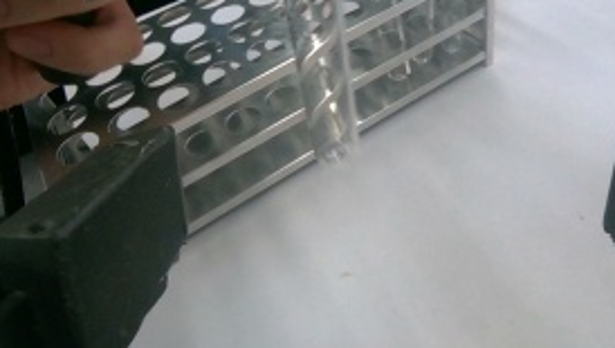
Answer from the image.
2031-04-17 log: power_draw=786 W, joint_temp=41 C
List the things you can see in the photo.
I can see a metal rack with round holes, clear tubes, part of a hand, dark gripper jaws and a pale surface.
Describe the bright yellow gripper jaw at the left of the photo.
The gripper jaw at the left is not yellow; it is a dark, blackish block with a flat face.
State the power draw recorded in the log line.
The recorded power draw is 786 W.
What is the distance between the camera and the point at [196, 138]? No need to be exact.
25 cm.
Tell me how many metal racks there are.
There is one metal rack.
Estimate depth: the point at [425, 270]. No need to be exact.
22 cm.
